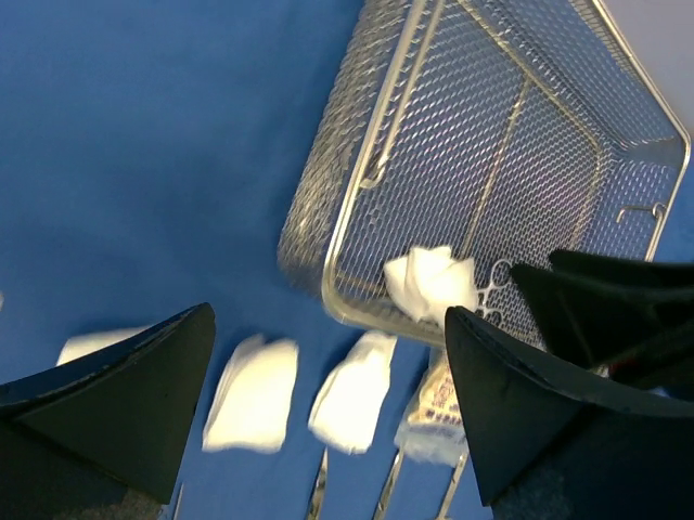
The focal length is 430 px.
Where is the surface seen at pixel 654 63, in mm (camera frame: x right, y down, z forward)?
(318, -207, 433)

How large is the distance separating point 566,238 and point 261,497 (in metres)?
0.368

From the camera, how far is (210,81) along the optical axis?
217 millimetres

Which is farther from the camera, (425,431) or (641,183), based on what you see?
(641,183)

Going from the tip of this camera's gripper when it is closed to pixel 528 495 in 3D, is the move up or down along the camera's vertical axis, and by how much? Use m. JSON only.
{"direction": "down", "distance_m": 0.029}

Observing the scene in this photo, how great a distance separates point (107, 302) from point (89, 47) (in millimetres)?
119

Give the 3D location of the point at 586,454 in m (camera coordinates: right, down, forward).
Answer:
(0.036, 0.028, 0.063)

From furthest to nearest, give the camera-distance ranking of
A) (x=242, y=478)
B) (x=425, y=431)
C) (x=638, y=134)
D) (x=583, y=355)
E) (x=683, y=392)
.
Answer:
(x=638, y=134), (x=425, y=431), (x=242, y=478), (x=583, y=355), (x=683, y=392)

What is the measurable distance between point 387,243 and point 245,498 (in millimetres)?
199

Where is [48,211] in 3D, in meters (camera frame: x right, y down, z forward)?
(-0.134, -0.024, 0.191)

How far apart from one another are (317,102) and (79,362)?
202mm

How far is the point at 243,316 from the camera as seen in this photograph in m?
0.255

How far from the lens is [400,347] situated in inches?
13.20

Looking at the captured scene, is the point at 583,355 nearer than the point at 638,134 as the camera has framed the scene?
Yes

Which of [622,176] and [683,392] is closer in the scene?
[683,392]

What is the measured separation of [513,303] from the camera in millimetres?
404

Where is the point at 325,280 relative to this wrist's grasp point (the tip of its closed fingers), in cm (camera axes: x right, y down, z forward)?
(-0.4, -1.0, 5.2)

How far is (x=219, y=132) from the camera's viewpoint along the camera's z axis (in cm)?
22.5

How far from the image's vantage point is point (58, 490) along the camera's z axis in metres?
0.070

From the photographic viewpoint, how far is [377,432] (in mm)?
342

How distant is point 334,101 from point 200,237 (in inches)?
4.37

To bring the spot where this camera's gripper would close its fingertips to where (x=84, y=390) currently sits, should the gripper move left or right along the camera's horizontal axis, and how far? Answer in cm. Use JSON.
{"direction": "left", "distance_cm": 4.2}

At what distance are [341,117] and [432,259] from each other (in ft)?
0.426

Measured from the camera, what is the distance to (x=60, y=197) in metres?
0.192

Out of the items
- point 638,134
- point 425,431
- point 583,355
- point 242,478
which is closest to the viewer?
point 583,355

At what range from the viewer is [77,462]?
2.91 inches

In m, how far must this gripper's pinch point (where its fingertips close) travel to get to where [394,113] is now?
0.115
